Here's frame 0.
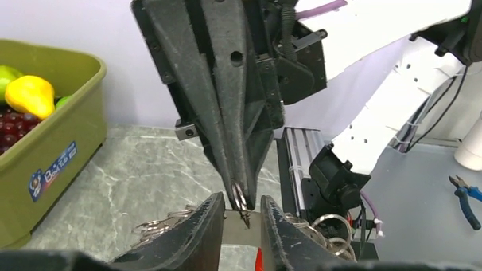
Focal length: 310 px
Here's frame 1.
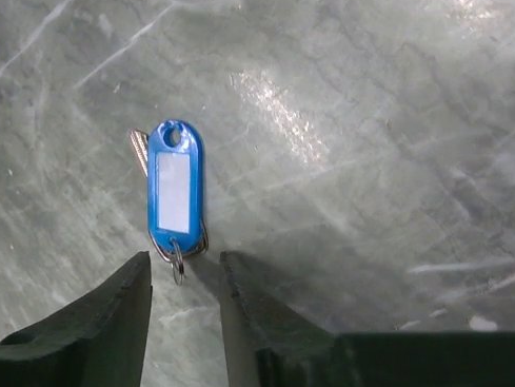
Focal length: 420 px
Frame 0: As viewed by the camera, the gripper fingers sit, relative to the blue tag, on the right.
